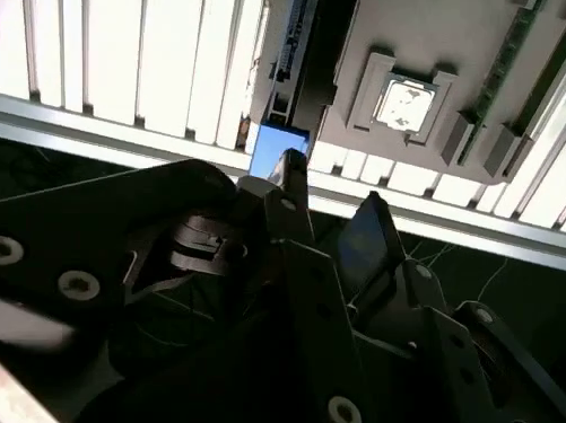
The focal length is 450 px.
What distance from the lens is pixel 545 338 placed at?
1.602m

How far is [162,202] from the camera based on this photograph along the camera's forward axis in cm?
9.6

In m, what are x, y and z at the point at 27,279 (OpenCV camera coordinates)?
(-0.037, 0.010, 0.066)

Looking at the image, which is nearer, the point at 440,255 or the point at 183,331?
the point at 440,255

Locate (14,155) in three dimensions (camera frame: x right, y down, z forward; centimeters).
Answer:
(-76.8, -16.1, 129.7)

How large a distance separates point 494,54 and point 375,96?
85 mm

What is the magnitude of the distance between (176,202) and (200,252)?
15 millimetres

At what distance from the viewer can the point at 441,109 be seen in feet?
1.034

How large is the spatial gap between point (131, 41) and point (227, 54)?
68mm

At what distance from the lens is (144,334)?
160.1 cm

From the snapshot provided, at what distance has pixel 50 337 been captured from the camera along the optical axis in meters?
0.065

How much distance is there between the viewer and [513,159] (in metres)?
0.321

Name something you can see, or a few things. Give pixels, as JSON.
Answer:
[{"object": "disk", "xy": [280, 150]}]

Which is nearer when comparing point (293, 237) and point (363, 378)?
point (363, 378)

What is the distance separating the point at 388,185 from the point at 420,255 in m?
1.146

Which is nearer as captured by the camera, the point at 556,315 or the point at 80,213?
the point at 80,213

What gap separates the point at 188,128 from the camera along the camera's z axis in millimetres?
353

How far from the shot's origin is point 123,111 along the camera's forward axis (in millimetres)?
348
